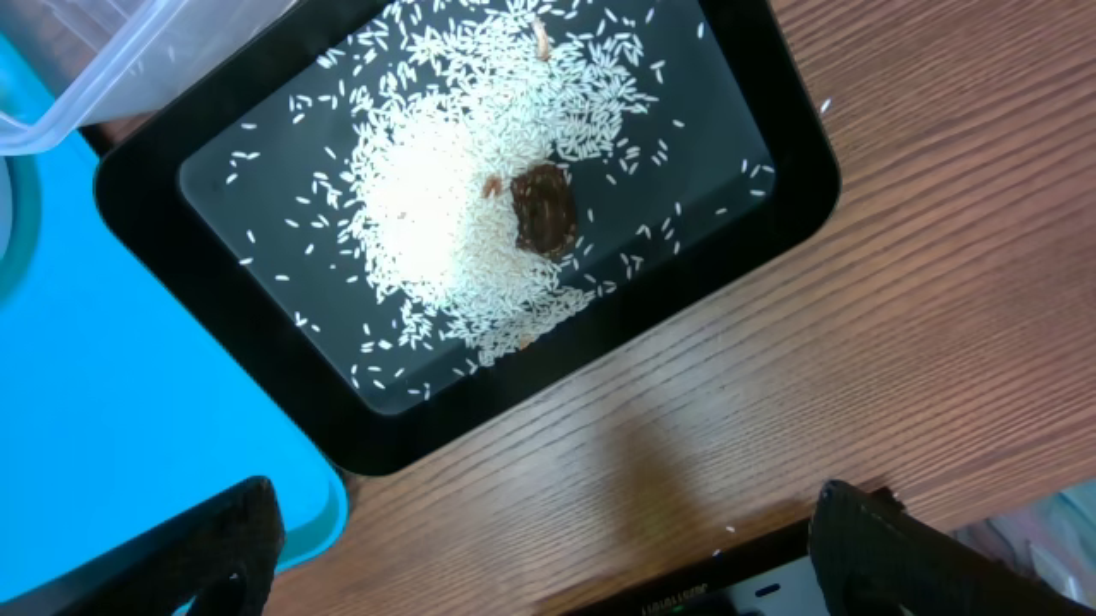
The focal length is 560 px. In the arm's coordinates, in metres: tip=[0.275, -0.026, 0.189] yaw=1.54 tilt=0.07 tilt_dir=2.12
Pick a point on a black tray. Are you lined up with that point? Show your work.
Black tray: pixel (172, 204)
Spot straight below the gripper: (522, 235)
Gap right in the picture ≈ -0.163 m
Gap up in the picture ≈ 0.013 m
Picture right, in the arm's axes = (cos(yaw), sin(yaw)) = (cos(1.54), sin(1.54)) = (0.031, 1.000)
Picture up, in the arm's axes = (-sin(yaw), cos(yaw)) = (-1.000, 0.031)
Move = gap right * picture right + gap up * picture up = -0.163 * (0.031, 1.000) + 0.013 * (-1.000, 0.031) = (-0.018, -0.163) m
Goal = tip + move = (0.275, -0.026) + (-0.018, -0.163) = (0.257, -0.189) m
Length of the move = sqrt((-0.018)^2 + (-0.163)^2) = 0.164 m
Lined up (within 0.02 m)? 0.164 >= 0.02, so no
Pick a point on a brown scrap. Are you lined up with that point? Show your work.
Brown scrap: pixel (543, 209)
Spot straight below the gripper: (522, 235)
Gap right in the picture ≈ 0.010 m
Gap up in the picture ≈ 0.013 m
Picture right, in the arm's axes = (cos(yaw), sin(yaw)) = (cos(1.54), sin(1.54)) = (0.031, 1.000)
Picture up, in the arm's axes = (-sin(yaw), cos(yaw)) = (-1.000, 0.031)
Move = gap right * picture right + gap up * picture up = 0.010 * (0.031, 1.000) + 0.013 * (-1.000, 0.031) = (-0.013, 0.010) m
Goal = tip + move = (0.275, -0.026) + (-0.013, 0.010) = (0.262, -0.016) m
Length of the move = sqrt((-0.013)^2 + 0.010^2) = 0.016 m
Lined up (within 0.02 m)? 0.016 < 0.02, so yes
